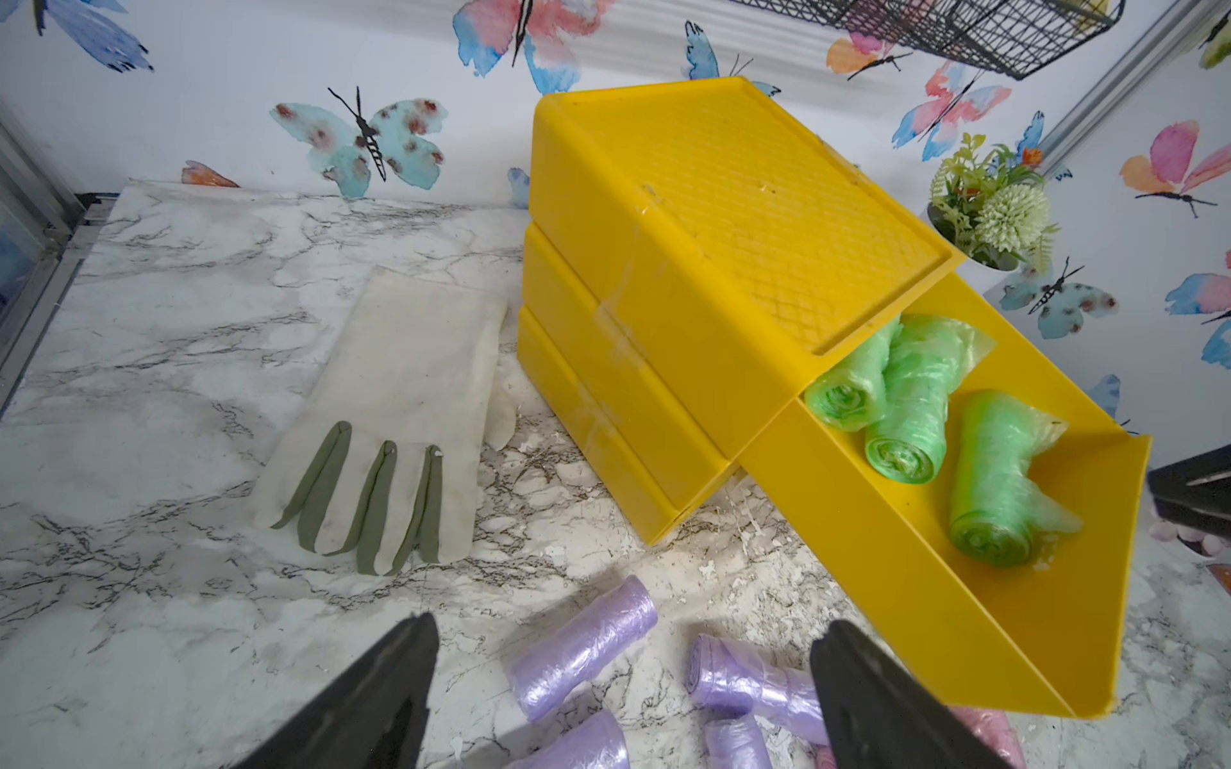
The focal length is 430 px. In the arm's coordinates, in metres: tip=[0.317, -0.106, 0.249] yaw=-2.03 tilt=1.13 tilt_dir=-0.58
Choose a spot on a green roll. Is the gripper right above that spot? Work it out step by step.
Green roll: at (1002, 511)
Where the gripper would land: (537, 699)
Gap right in the picture ≈ 0.203 m
Gap up in the picture ≈ 0.066 m
Picture right, in the arm's axes = (cos(yaw), sin(yaw)) = (cos(-2.03), sin(-2.03)) = (-0.443, -0.896)
Picture up, in the arm's axes = (-sin(yaw), cos(yaw)) = (0.896, -0.443)
Move = gap right × picture right + gap up × picture up = 0.203 × (-0.443, -0.896) + 0.066 × (0.896, -0.443) = (-0.031, -0.211) m
Target = tip + move = (0.317, -0.106) + (-0.031, -0.211) = (0.286, -0.317) m
Length of the move = √((-0.031)² + (-0.211)²) = 0.213 m
Lined up (within 0.02 m)? 0.213 ≥ 0.02, so no
